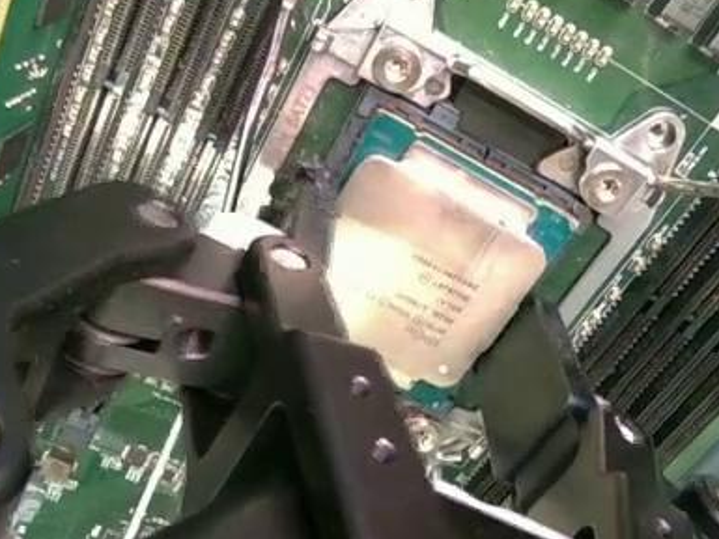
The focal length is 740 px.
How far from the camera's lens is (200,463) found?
104 millimetres

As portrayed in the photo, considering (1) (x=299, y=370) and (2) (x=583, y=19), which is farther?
(2) (x=583, y=19)

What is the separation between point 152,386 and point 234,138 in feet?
0.215

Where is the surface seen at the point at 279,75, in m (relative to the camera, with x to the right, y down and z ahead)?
(-0.015, -0.036, 0.140)

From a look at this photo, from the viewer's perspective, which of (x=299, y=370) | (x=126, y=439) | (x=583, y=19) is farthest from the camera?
(x=126, y=439)

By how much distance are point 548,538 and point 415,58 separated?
0.280 ft

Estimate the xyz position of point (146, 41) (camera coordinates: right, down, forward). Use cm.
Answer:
(-3.8, -4.1, 13.7)

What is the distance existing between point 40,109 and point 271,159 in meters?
0.043

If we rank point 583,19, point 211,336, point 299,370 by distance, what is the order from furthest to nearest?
1. point 583,19
2. point 211,336
3. point 299,370

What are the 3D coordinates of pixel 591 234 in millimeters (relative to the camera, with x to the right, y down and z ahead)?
(48, -7, 153)

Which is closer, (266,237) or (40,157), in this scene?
(266,237)

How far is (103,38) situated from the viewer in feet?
0.445

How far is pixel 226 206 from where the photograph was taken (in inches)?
5.92

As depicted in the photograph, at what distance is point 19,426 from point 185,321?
39mm

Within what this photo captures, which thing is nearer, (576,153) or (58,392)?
(58,392)

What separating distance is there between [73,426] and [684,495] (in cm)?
13.8

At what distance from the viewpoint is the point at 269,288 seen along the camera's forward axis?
104 mm

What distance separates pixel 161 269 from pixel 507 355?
0.261ft

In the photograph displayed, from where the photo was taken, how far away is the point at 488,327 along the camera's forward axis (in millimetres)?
156

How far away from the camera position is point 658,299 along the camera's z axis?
15.7 cm

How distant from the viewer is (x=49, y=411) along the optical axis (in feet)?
0.321

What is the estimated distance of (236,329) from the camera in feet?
0.348

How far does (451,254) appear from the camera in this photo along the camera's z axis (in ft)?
0.484
